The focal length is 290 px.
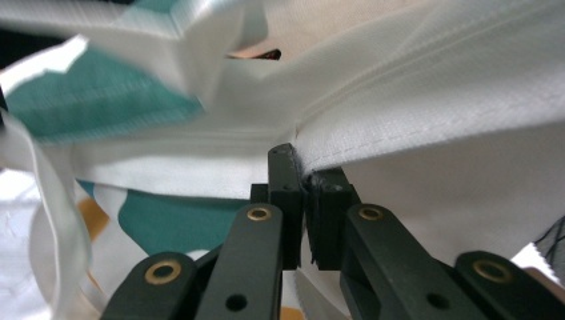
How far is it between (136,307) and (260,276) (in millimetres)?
22

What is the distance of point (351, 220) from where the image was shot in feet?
0.233

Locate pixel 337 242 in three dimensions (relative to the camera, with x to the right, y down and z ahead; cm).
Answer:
(1.6, 2.3, 8.2)

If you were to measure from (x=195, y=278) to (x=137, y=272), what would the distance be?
0.037 ft

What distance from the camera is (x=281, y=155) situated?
11.2 centimetres

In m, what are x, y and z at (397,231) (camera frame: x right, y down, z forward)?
(0.027, 0.017, 0.067)

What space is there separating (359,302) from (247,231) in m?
0.032

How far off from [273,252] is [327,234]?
2.5 cm

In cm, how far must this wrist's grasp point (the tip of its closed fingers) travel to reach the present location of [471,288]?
6.6

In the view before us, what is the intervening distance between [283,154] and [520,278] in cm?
7.8

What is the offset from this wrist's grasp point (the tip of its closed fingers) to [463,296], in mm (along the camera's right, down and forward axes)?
(22, 17, -64)

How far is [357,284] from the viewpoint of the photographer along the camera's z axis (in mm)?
73

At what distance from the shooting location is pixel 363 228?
0.068 meters

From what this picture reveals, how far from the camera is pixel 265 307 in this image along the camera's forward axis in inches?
1.86

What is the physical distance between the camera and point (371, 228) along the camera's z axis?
68mm

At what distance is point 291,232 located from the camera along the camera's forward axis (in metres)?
0.084

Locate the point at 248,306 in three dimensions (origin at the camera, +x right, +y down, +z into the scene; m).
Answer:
(-0.005, 0.024, 0.048)

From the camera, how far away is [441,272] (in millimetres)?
54

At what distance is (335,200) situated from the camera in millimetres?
79
